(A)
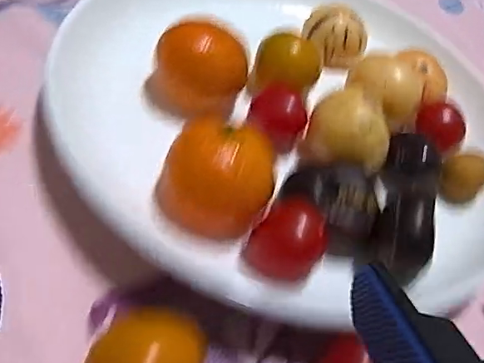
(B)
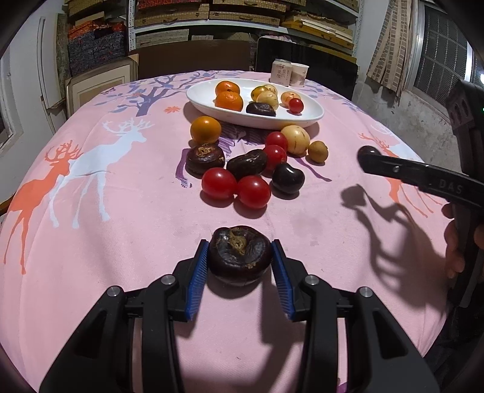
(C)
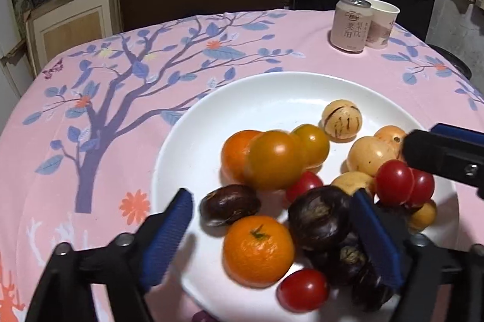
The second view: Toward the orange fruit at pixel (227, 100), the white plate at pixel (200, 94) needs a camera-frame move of 5.9 centimeters to the right, 5.8 centimeters down and 7.0 centimeters back.
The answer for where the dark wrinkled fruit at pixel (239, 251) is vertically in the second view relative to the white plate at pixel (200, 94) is down.
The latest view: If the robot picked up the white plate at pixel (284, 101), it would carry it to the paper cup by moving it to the right in the frame.
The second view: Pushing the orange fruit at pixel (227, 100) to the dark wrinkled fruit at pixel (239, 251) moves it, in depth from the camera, closer
